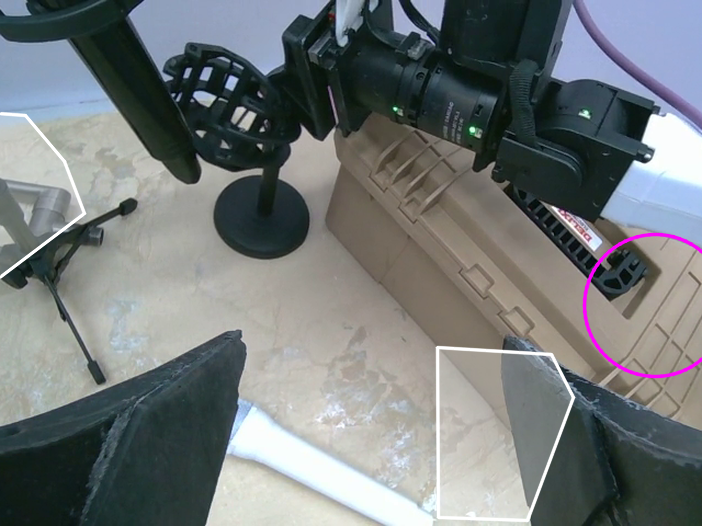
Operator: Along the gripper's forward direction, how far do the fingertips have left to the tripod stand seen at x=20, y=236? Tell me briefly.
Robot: Roughly 18 cm ahead of the tips.
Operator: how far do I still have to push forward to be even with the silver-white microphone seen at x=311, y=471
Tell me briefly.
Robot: 6 cm forward.
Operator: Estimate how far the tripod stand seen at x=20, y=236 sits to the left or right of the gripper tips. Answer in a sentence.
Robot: That's 29 cm to the left.
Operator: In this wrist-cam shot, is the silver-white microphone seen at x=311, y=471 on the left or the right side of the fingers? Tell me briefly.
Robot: Looks like left.
